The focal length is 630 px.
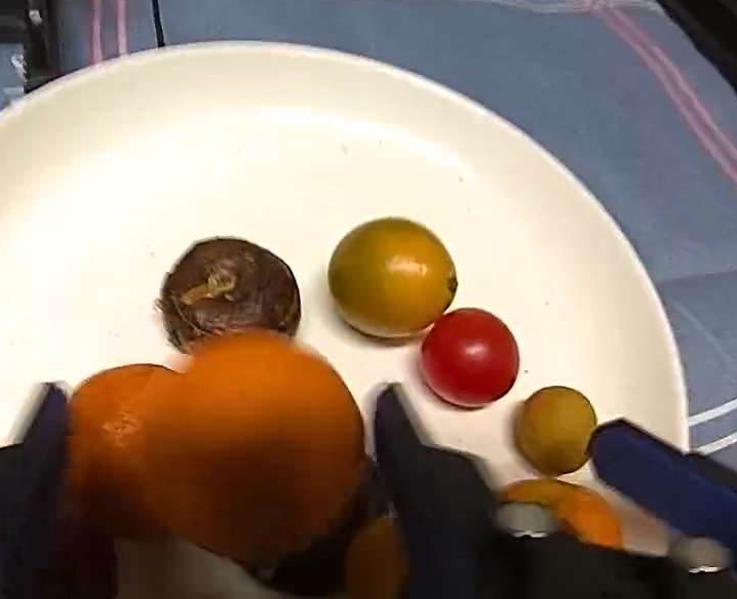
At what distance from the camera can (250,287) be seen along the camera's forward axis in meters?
0.18

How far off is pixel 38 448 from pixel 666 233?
291mm

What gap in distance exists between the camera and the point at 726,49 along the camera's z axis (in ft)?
2.85

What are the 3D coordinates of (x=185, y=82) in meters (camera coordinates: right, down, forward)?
(-0.070, -0.085, 0.228)

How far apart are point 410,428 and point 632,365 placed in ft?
0.43

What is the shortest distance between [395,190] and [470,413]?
0.313 feet

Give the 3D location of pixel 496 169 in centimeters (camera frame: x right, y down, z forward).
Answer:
(5.4, -5.1, 25.2)

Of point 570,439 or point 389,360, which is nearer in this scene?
point 570,439

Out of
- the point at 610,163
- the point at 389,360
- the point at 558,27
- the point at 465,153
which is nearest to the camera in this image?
the point at 389,360

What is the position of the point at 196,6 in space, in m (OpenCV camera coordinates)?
(-0.090, -0.163, 0.314)

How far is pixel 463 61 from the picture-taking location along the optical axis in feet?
1.11

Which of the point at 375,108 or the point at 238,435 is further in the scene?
the point at 375,108

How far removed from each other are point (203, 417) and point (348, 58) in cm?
18.6

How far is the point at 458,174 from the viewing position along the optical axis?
0.26m

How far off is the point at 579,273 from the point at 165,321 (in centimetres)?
15.2

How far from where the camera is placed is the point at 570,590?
7.2cm

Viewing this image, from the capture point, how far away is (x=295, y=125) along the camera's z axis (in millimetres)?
247

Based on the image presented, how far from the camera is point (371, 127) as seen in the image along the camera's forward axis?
25.5 centimetres

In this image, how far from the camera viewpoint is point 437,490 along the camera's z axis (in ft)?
0.31

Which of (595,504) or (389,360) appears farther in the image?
(389,360)

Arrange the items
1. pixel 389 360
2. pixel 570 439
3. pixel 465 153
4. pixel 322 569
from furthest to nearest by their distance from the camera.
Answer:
pixel 465 153
pixel 389 360
pixel 570 439
pixel 322 569

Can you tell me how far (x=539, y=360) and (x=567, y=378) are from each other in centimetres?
1.2

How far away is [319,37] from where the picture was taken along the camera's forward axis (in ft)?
1.05
